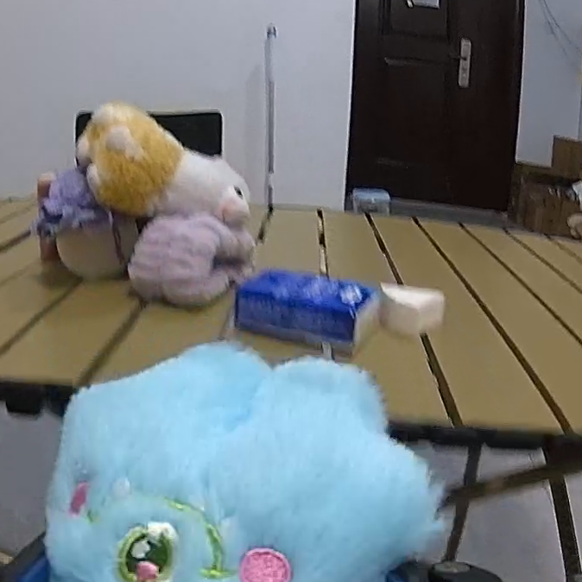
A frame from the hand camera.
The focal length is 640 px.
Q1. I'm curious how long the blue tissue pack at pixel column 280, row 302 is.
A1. 8.1 cm

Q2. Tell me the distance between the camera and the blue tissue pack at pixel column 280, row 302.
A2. 35.8 cm

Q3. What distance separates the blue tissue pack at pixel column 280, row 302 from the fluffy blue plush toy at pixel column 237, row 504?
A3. 26.0 cm

